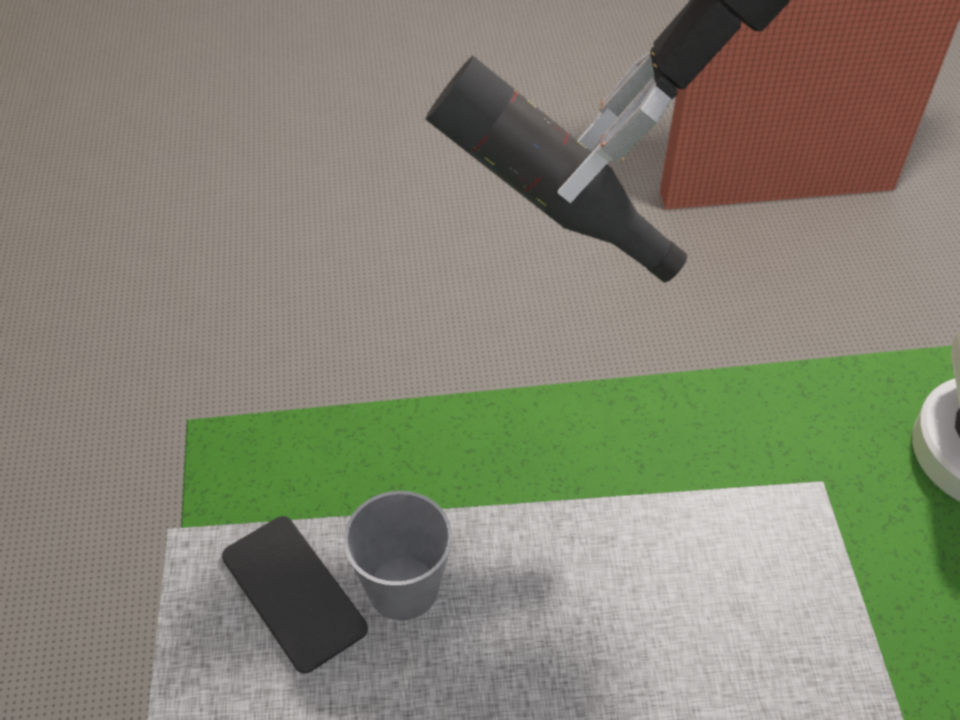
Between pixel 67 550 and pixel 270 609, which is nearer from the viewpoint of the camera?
pixel 270 609

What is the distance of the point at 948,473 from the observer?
1006mm

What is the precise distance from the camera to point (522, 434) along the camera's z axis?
1067 millimetres

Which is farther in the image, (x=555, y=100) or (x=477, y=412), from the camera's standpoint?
(x=555, y=100)

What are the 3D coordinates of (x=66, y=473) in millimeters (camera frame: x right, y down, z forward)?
(-700, 192, 1883)

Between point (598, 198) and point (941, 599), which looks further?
point (941, 599)

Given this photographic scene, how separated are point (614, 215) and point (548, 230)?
141.6 cm

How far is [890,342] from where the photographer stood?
2078 mm

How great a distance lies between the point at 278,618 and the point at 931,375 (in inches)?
26.70

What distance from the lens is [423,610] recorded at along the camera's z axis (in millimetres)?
937

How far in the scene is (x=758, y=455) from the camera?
105.2 centimetres

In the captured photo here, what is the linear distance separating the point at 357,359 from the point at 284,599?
1123 mm

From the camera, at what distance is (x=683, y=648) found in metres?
0.926

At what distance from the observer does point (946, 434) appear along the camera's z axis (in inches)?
40.36

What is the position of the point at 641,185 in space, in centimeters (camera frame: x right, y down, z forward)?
(34.2, -37.0, 235.7)

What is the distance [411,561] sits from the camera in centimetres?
97.2

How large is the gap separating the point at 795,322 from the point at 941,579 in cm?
118.7

